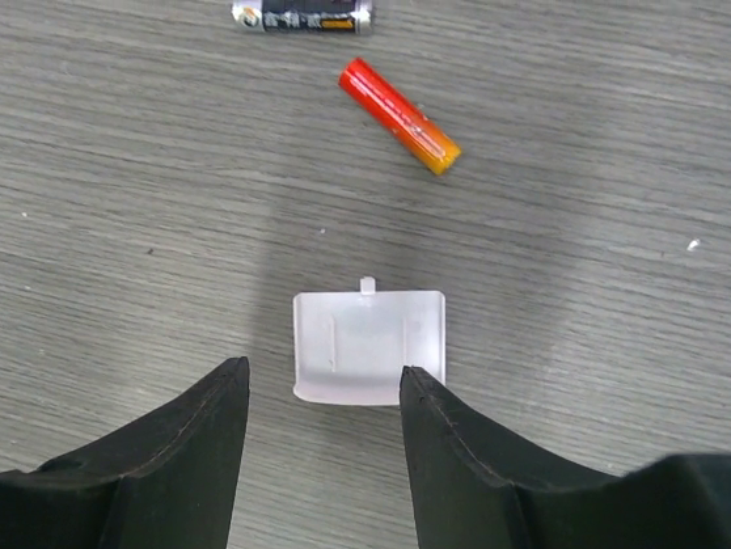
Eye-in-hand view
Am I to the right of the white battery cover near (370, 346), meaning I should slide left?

no

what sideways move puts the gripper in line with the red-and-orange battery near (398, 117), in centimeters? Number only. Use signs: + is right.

2.2

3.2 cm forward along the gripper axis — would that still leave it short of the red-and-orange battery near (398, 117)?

yes

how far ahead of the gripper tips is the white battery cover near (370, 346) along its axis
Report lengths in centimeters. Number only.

1.7

